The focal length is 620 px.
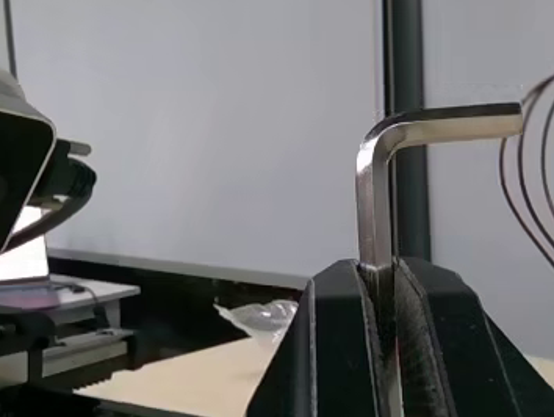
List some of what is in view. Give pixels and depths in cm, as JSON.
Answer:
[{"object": "loose hex key", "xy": [374, 190], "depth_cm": 9.7}]

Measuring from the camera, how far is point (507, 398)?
0.063 m

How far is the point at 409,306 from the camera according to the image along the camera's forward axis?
0.082 metres

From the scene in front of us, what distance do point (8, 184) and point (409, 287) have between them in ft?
0.318

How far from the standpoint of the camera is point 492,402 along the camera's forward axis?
6.2 centimetres

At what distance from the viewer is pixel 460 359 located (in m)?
0.066

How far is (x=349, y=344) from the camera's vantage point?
2.77 inches

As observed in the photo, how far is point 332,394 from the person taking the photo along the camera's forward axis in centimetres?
6.4

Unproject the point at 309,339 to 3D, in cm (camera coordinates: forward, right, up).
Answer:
(7.3, 0.4, -1.6)

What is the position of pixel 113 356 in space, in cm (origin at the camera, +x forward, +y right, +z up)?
(16.1, -4.2, -3.9)

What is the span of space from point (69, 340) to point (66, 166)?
43mm

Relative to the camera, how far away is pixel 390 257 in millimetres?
98

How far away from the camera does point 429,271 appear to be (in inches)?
3.34

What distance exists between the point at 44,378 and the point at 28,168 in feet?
0.155

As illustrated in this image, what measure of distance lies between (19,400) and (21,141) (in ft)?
0.179
